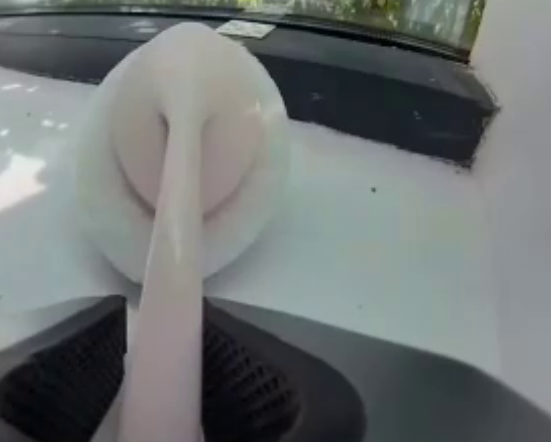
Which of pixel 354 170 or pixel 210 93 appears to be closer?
pixel 210 93

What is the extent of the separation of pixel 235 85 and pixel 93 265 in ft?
0.356

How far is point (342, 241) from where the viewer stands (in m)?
0.163

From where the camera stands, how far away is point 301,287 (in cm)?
14.4

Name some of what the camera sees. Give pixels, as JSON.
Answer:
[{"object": "dark window sill", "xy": [384, 101]}, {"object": "long straight handle", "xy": [162, 356]}]

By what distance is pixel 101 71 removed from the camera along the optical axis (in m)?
0.220

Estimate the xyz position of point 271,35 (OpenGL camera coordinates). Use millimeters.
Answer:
(6, 143, -219)

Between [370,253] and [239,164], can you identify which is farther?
[370,253]

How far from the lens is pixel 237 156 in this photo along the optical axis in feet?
0.431

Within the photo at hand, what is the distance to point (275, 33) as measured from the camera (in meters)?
0.226

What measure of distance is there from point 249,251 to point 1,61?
376 mm

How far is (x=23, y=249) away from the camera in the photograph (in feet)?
0.397

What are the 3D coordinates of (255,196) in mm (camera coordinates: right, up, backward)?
(-9, 10, -138)

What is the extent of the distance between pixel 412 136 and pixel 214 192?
15.2cm

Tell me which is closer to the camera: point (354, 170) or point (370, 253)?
point (370, 253)

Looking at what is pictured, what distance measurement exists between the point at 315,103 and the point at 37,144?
0.673 feet

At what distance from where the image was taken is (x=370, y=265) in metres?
0.157

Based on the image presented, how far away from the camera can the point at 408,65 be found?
0.689 ft
